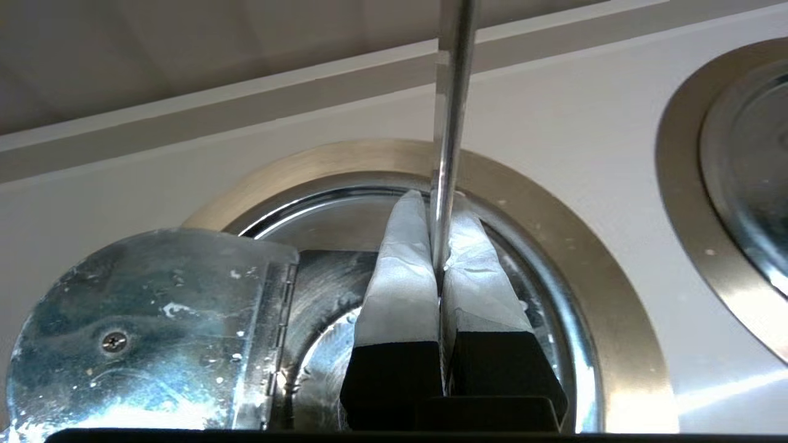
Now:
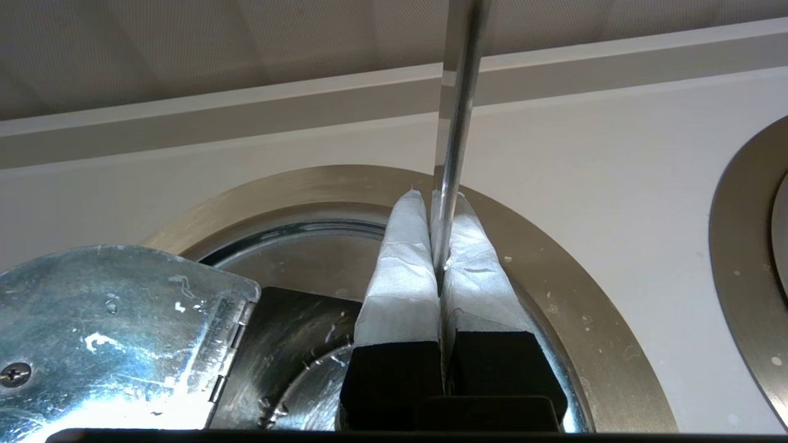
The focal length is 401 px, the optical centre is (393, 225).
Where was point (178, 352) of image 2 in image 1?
[242, 311]
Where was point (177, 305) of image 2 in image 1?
[232, 273]
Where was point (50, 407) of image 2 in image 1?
[150, 364]
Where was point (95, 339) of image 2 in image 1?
[171, 308]
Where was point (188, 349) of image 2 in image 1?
[250, 308]
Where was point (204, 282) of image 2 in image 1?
[250, 252]
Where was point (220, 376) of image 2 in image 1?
[281, 326]
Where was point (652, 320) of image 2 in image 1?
[617, 246]
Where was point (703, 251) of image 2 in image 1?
[652, 187]
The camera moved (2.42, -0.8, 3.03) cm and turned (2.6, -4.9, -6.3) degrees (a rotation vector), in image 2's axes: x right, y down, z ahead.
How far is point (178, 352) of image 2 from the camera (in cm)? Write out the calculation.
Same point in image 1: (242, 311)
Lens distortion: small
With the camera's turn undone = (242, 311) rotated by (-2.6, 4.9, 6.3) degrees = (269, 312)
Parallax in x = 269 - 178 = 91 px
Pixels from centre = 269 - 393 = -124 px
Depth = (focal length * move right - pixels from centre * move ahead) / parallax = (401 * 2.42 - (-124) * 3.03) / 91 = (970.42 - (-375.72)) / 91 = 1346.14 / 91 = 14.8 cm
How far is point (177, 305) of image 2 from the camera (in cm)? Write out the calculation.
Same point in image 1: (232, 273)
Lens distortion: small
With the camera's turn undone = (232, 273) rotated by (-2.6, 4.9, 6.3) degrees = (265, 274)
Parallax in x = 265 - 177 = 88 px
Pixels from centre = 265 - 393 = -128 px
Depth = (focal length * move right - pixels from centre * move ahead) / parallax = (401 * 2.42 - (-128) * 3.03) / 88 = (970.42 - (-387.84)) / 88 = 1358.26 / 88 = 15.4 cm
